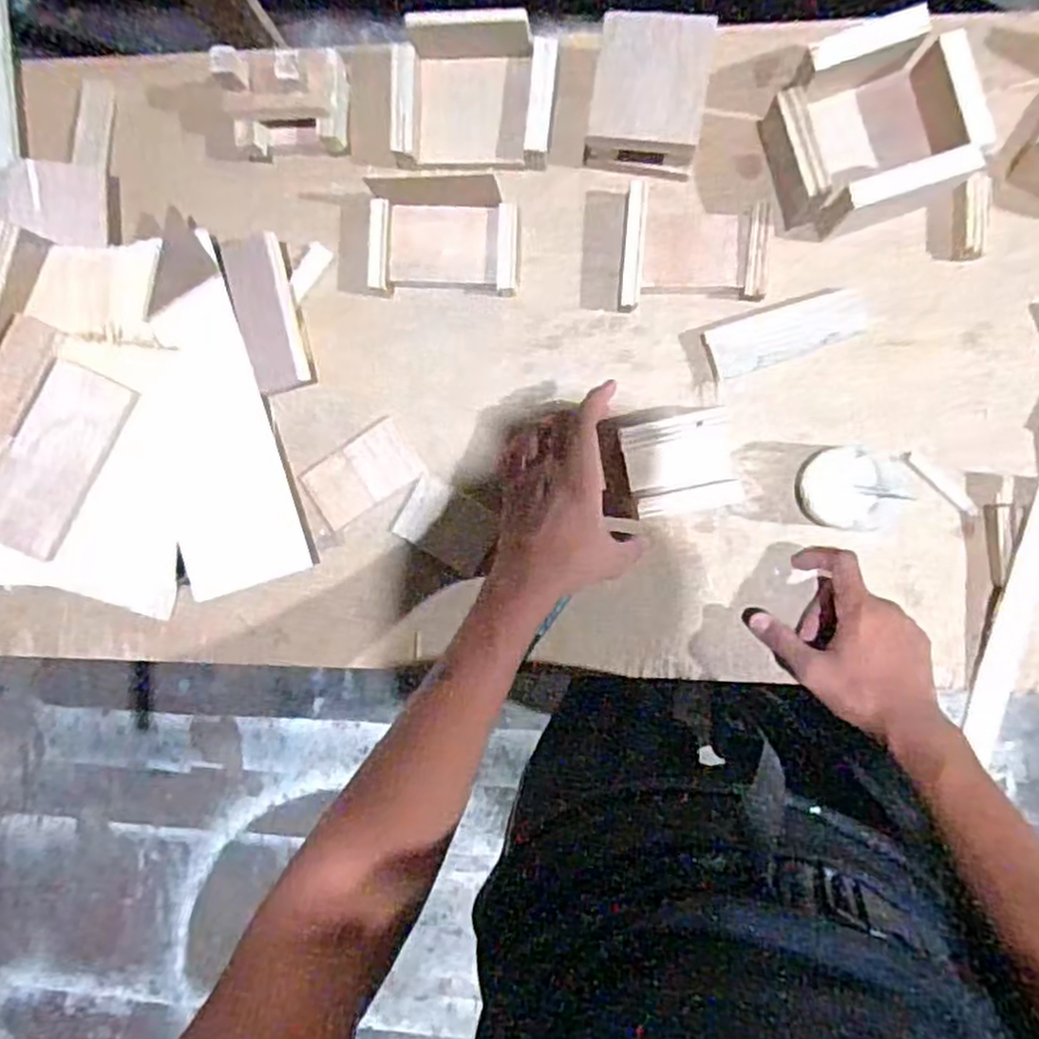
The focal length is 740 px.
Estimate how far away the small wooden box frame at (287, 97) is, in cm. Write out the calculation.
Endpoints: (212, 76), (347, 76)
Actual size ≈ 10.6 cm
Apparent size = 347 - 212 = 135 px
Depth = focal length × actual size / apparent size = 740 × 10.6 / 135 = 58.1 cm
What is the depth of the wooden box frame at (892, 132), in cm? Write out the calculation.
Endpoints: (957, 28), (957, 259)
Actual size ≈ 16.7 cm
Apparent size = 259 - 28 = 231 px
Depth = focal length × actual size / apparent size = 740 × 16.7 / 231 = 53.5 cm
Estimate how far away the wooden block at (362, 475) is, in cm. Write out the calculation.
Endpoints: (317, 511), (411, 446)
Actual size ≈ 9.8 cm
Apparent size = √((411 - 317)² + (511 - 446)²) = 114 px
Depth = focal length × actual size / apparent size = 740 × 9.8 / 114 = 63.6 cm
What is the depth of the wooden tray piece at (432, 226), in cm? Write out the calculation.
Endpoints: (366, 235), (519, 235)
Actual size ≈ 12.4 cm
Apparent size = 519 - 366 = 153 px
Depth = focal length × actual size / apparent size = 740 × 12.4 / 153 = 60.0 cm
